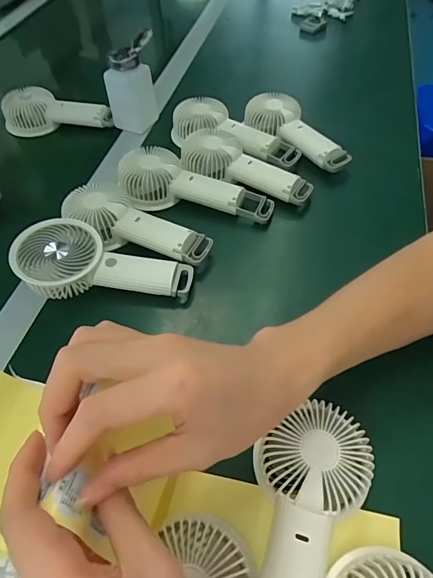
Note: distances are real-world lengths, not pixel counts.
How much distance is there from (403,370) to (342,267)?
0.125 metres

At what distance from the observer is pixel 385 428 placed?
0.390 meters

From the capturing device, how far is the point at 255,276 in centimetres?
43.6

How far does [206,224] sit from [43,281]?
0.684ft

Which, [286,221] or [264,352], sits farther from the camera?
[286,221]

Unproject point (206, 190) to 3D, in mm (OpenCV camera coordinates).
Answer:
(-12, -121, 484)

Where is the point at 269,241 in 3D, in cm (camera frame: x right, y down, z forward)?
(6.3, -5.7, 46.6)

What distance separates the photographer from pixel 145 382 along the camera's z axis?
0.187 meters

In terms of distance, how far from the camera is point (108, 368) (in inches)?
7.73

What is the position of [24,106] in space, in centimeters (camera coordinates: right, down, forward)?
(-29.4, -27.8, 59.6)

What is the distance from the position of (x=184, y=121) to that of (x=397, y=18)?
521mm

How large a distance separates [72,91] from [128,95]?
2.274ft

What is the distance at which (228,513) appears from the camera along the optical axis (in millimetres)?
291

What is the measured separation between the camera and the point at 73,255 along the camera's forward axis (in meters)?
0.409

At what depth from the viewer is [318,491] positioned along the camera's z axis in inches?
10.62

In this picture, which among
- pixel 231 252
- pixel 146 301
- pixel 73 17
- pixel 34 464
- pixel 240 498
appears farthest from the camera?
pixel 73 17

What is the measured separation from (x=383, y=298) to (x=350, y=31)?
0.719 m

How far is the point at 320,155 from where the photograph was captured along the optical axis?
0.516m

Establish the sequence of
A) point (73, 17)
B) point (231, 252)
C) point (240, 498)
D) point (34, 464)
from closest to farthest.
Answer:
point (34, 464), point (240, 498), point (231, 252), point (73, 17)

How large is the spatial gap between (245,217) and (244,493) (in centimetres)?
30.3

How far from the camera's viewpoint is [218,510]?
293 millimetres

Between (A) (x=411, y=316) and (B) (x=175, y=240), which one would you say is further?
(B) (x=175, y=240)

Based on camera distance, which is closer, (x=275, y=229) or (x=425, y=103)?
(x=275, y=229)
